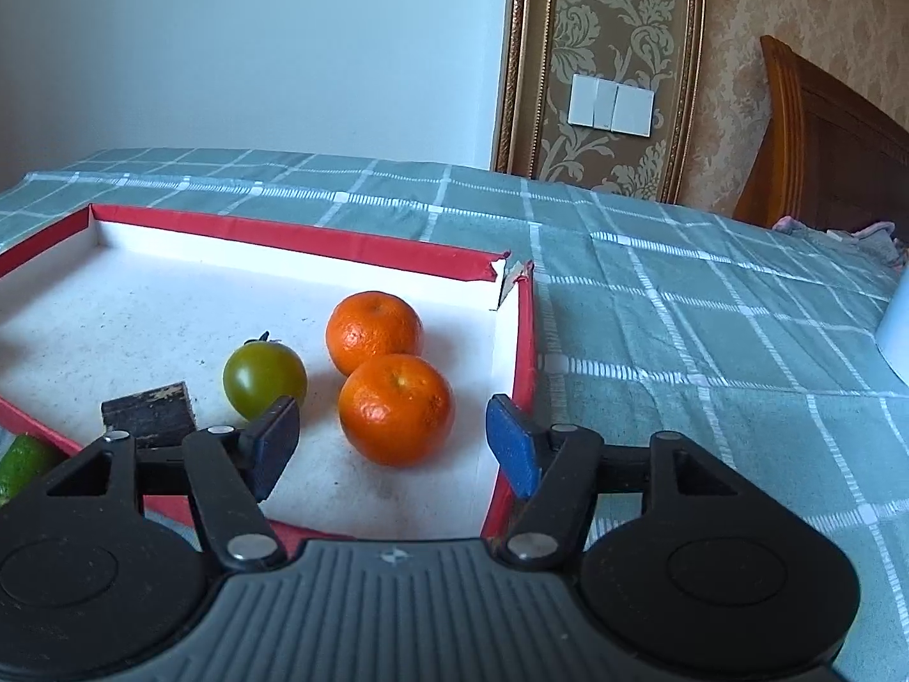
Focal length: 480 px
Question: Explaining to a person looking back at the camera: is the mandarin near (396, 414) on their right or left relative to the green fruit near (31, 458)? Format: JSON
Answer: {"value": "left"}

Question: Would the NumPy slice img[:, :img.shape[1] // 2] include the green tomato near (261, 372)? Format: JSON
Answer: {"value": "yes"}

